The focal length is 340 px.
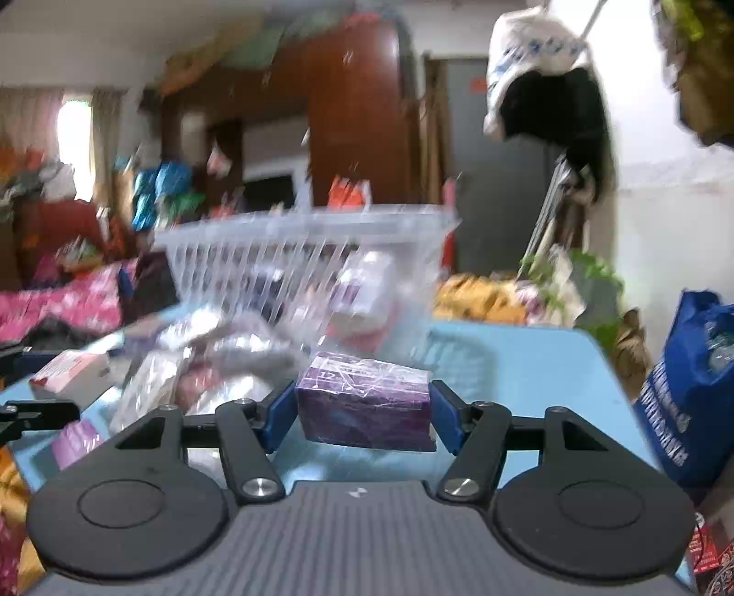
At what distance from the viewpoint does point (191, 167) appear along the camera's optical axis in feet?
9.750

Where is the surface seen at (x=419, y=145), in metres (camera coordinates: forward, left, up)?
(2.552, -0.458, 1.305)

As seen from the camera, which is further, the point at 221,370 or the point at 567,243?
the point at 567,243

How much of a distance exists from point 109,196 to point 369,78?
295.1 centimetres

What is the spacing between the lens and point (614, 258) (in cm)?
99.8

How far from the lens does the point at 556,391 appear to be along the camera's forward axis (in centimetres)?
23.3

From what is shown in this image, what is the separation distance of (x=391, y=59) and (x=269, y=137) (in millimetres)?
1546

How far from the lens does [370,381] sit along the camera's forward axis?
0.133 metres

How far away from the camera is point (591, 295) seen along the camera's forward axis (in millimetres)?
662

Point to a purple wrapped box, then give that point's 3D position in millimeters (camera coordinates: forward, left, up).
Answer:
(365,404), at (123, -1, -36)

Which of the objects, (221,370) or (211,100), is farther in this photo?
(211,100)

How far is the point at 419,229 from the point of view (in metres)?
0.214

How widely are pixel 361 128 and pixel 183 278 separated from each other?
2425 mm

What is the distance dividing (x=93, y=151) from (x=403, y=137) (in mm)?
3248

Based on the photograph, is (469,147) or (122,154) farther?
(122,154)

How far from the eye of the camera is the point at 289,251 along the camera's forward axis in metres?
0.243

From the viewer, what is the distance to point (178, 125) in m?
2.888

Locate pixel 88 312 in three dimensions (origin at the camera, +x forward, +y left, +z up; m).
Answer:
(1.106, 1.164, -0.030)
